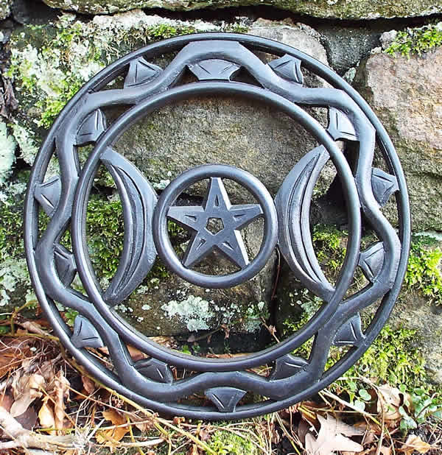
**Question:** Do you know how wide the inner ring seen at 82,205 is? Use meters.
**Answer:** 0.301 meters

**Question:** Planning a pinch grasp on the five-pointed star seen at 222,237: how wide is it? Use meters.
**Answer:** 0.098 meters

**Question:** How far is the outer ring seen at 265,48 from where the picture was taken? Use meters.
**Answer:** 0.790 meters

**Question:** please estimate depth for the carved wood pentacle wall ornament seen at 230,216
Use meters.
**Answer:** 0.772 meters

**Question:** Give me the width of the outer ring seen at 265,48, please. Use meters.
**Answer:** 0.404 meters

